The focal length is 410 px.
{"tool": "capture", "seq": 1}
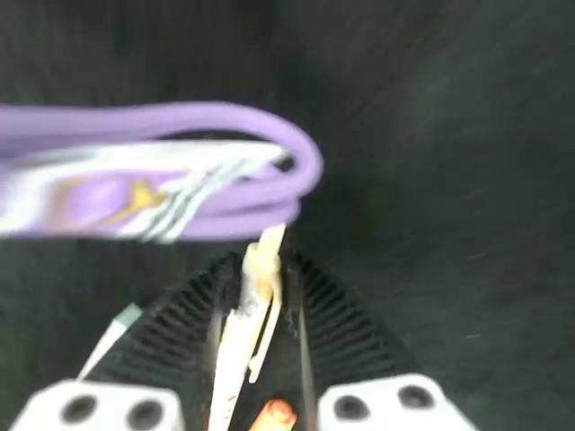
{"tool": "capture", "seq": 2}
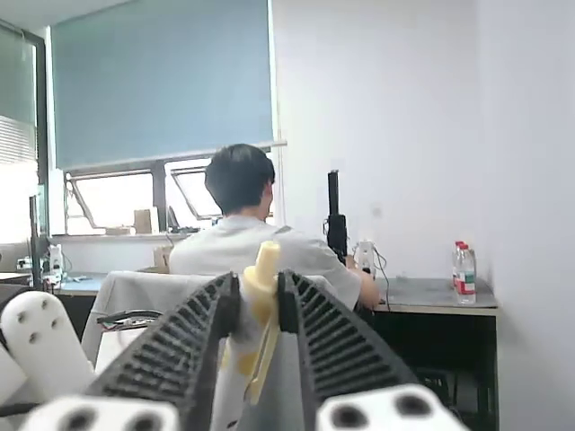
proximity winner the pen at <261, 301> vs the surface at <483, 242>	the pen at <261, 301>
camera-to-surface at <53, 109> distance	2863 millimetres
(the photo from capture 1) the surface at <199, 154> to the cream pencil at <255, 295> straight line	57 millimetres
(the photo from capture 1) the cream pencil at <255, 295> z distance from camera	135 millimetres
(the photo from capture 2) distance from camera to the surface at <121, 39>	2570 millimetres
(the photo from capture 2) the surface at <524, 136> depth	1346 millimetres
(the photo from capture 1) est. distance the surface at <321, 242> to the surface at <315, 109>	50 millimetres
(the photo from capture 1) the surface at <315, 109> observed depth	150 millimetres
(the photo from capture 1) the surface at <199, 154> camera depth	152 millimetres
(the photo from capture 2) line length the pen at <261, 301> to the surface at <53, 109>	3256 millimetres
